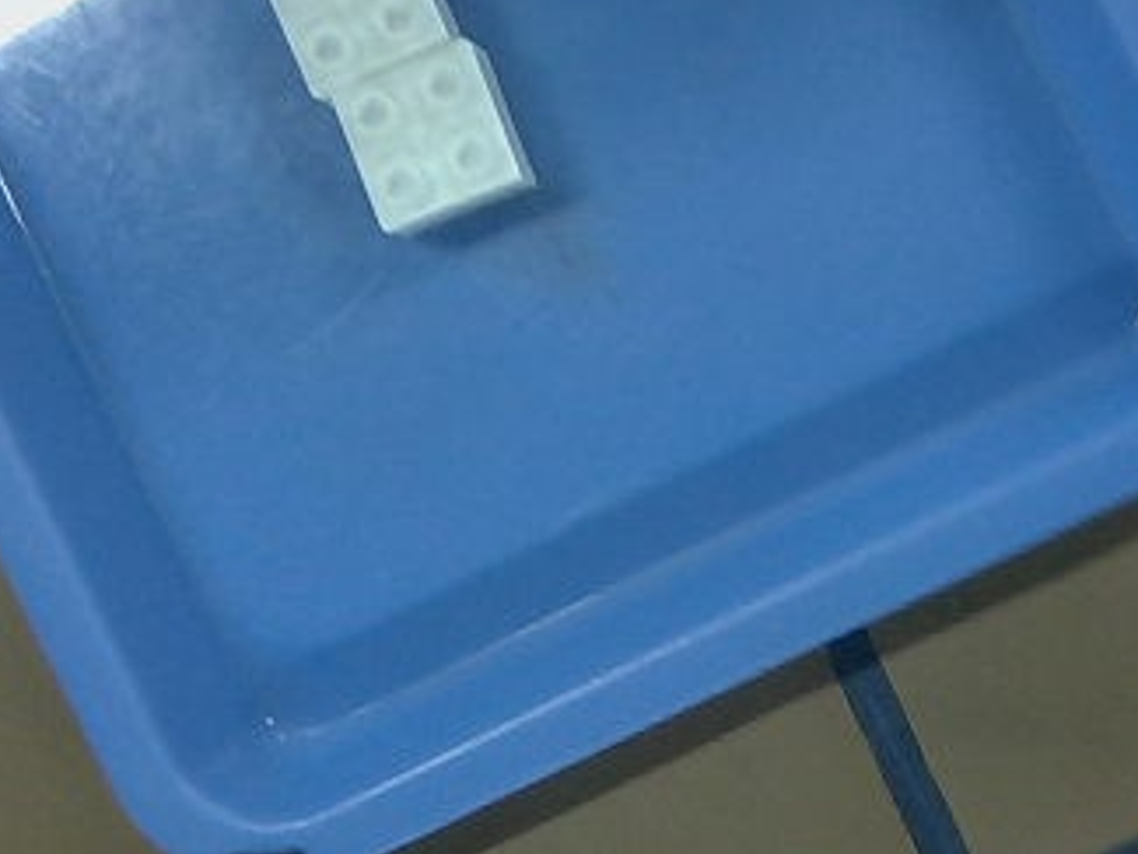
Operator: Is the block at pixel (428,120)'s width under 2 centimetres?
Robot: no
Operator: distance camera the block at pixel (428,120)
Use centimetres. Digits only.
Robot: 34.2
